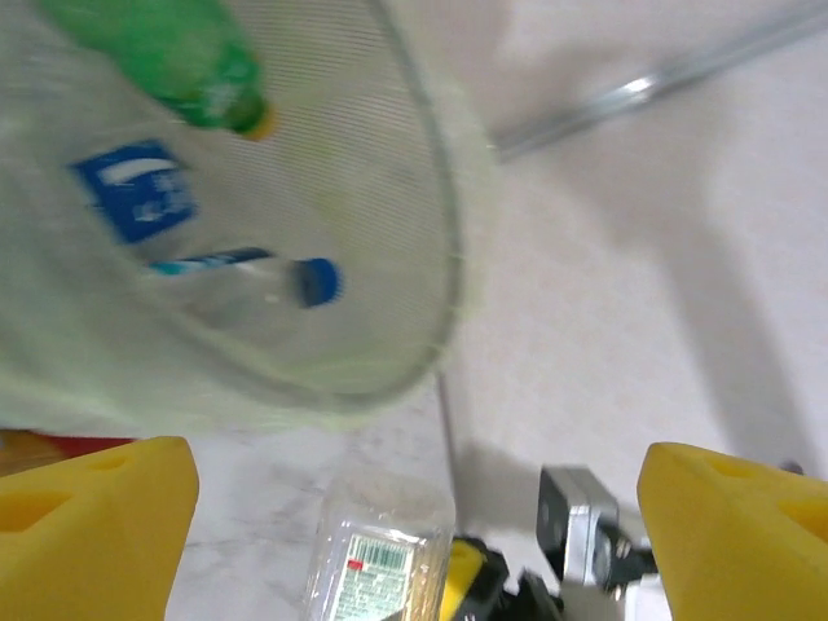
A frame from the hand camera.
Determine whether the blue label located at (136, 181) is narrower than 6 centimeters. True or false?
True.

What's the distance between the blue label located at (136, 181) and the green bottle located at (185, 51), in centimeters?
7 centimeters.

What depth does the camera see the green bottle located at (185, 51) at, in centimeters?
23 centimeters.

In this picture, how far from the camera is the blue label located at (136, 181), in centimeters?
25 centimeters.

